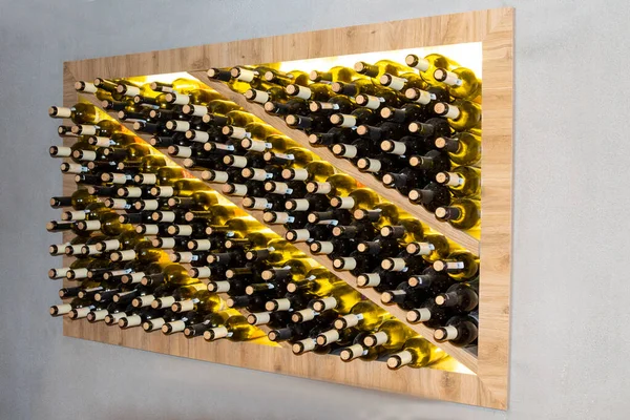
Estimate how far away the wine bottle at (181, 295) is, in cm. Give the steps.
Edge pixels: (150, 306), (206, 286)
True size ≈ 17.6 cm
Apparent size = √((206 - 150)² + (306 - 286)²) = 59 px
Focal length ≈ 760 px
Depth = focal length · true size / apparent size = 760 · 17.6 / 59 = 226.7 cm
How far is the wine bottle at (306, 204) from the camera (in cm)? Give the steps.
Edge pixels: (284, 207), (329, 200)
True size ≈ 11.6 cm
Apparent size = √((329 - 284)² + (207 - 200)²) = 46 px
Depth = focal length · true size / apparent size = 760 · 11.6 / 46 = 191.7 cm
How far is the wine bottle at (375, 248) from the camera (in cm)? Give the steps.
Edge pixels: (358, 243), (399, 248)
True size ≈ 10.0 cm
Apparent size = √((399 - 358)² + (248 - 243)²) = 41 px
Depth = focal length · true size / apparent size = 760 · 10.0 / 41 = 185.4 cm
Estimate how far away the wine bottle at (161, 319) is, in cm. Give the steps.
Edge pixels: (143, 330), (176, 314)
True size ≈ 10.6 cm
Apparent size = √((176 - 143)² + (330 - 314)²) = 37 px
Depth = focal length · true size / apparent size = 760 · 10.6 / 37 = 217.7 cm
